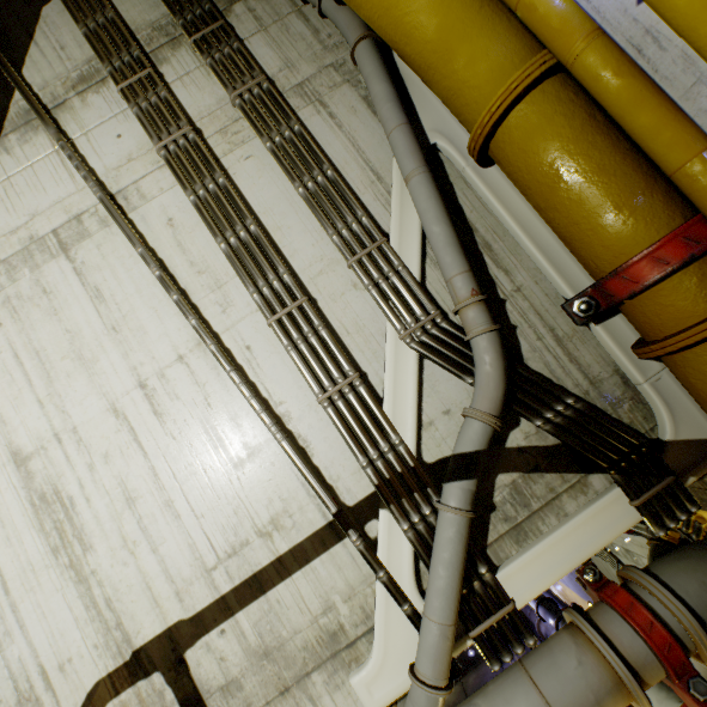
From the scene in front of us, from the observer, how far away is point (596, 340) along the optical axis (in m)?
3.46

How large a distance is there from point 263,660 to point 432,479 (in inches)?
78.8

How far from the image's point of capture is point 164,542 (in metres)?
3.22

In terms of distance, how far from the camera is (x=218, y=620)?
3.09m

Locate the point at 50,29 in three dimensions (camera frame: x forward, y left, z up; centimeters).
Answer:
(435, 339, 362)

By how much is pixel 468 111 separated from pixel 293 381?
274 centimetres

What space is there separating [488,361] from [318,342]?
4.70ft

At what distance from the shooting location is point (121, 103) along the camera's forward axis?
4125 mm

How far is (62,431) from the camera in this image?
11.3 feet

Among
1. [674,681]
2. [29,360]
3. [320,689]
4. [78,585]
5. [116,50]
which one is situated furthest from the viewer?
[116,50]

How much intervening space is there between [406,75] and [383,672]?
539cm

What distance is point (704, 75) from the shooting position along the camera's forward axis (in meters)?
2.42

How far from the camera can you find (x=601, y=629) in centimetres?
259

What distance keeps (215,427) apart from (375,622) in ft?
6.80

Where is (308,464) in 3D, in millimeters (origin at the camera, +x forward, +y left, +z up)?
(3207, 384, -946)

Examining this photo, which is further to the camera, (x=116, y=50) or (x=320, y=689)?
(x=116, y=50)

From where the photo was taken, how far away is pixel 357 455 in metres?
3.18

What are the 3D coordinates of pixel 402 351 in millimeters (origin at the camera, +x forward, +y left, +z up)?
(3395, -435, 15)

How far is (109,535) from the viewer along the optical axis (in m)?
3.25

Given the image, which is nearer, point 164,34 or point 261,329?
point 261,329

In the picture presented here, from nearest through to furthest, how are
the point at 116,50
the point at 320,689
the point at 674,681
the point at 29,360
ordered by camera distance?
the point at 674,681 < the point at 320,689 < the point at 29,360 < the point at 116,50

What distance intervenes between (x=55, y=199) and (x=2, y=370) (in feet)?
5.86

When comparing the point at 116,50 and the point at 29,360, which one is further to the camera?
the point at 116,50
